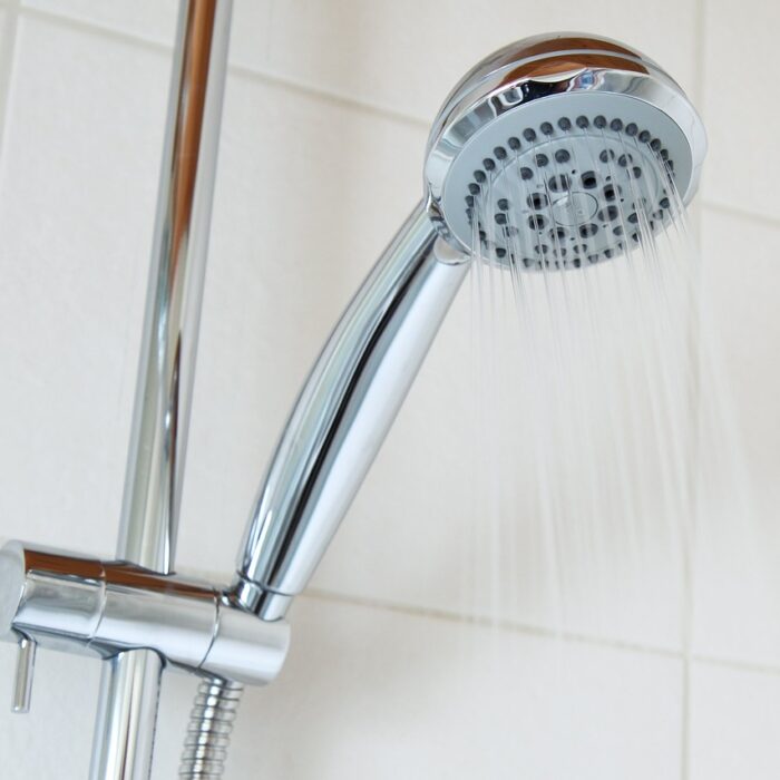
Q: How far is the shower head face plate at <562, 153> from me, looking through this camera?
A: 609 mm
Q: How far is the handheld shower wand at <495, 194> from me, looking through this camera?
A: 623 mm
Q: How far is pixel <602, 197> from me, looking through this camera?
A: 622 mm
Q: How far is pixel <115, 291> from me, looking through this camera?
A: 812 mm
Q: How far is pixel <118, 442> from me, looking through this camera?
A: 794 mm
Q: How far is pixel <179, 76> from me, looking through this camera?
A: 779 mm
